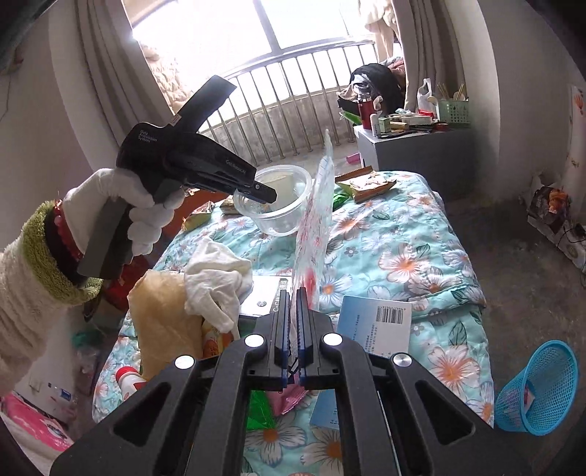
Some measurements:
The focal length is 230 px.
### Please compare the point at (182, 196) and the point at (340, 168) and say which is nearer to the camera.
the point at (182, 196)

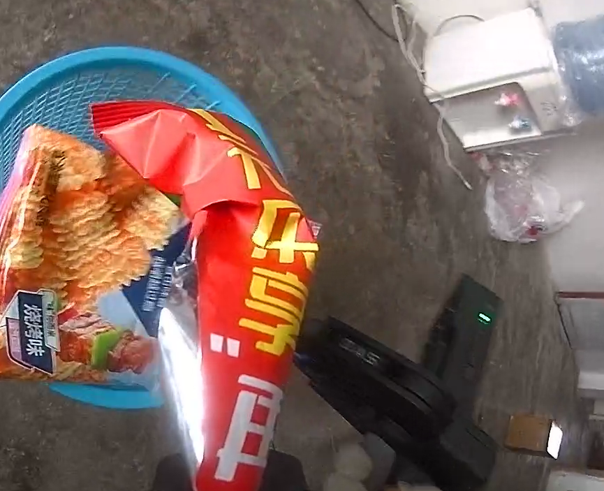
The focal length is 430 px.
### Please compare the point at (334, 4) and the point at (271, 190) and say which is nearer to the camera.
the point at (271, 190)

